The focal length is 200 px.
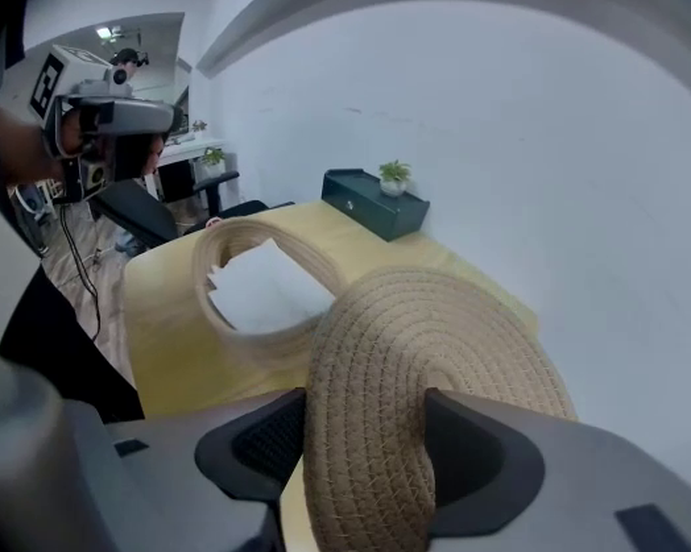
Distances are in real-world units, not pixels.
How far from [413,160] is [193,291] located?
0.52 meters

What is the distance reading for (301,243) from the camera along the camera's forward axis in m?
0.25

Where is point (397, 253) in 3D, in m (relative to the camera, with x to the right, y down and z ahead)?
(0.107, -0.047, 0.401)

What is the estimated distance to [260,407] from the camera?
0.07 metres

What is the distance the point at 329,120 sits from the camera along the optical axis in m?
0.58

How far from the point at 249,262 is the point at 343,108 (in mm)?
582

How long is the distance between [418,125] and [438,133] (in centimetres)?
5.6

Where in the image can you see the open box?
[216, 261]

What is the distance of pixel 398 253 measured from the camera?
40.2 cm

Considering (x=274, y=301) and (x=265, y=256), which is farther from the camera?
(x=265, y=256)

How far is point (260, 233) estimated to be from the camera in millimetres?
272

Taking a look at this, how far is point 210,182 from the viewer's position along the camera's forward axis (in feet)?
2.83

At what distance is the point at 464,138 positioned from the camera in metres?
0.33

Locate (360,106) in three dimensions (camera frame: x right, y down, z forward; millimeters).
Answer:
(28, -485, 478)

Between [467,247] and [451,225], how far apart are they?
0.207 ft

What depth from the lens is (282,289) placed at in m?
0.20

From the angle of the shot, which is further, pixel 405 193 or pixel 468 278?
pixel 405 193

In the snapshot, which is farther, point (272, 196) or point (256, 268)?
point (272, 196)

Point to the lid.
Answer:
[416, 374]
